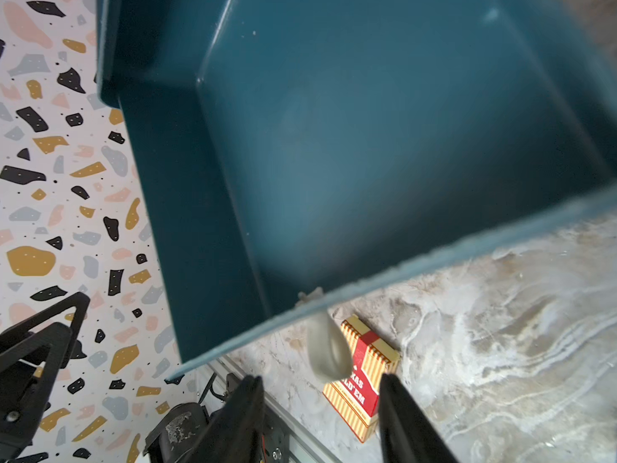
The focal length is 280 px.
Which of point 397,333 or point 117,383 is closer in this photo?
point 397,333

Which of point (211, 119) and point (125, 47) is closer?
point (125, 47)

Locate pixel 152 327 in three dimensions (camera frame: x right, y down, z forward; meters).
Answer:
(-0.363, 0.209, 0.683)

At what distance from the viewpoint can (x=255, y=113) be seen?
169mm

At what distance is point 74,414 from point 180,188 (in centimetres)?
68.6

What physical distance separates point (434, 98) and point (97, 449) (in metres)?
0.87

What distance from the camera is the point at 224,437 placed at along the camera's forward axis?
0.07 meters

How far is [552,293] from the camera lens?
18.1cm

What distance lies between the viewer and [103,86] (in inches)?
6.92

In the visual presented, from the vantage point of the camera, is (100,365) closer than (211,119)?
No

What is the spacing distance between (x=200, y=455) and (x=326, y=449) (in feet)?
1.18

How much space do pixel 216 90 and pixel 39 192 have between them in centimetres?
57.1

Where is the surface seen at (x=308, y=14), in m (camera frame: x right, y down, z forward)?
(0.000, -0.090, 0.125)

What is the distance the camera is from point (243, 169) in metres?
0.19

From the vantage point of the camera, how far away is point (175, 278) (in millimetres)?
163

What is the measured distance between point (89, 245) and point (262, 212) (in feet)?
1.99

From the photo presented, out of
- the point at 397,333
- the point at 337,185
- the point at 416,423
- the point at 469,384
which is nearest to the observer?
the point at 416,423

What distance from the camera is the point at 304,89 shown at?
5.22 inches

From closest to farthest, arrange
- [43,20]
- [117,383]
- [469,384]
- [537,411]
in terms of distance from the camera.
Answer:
[537,411]
[469,384]
[43,20]
[117,383]

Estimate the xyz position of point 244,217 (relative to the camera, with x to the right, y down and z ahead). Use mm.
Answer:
(-43, -9, 192)

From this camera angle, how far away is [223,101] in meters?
0.20

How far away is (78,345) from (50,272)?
150 millimetres

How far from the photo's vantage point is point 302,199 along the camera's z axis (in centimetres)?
14.5
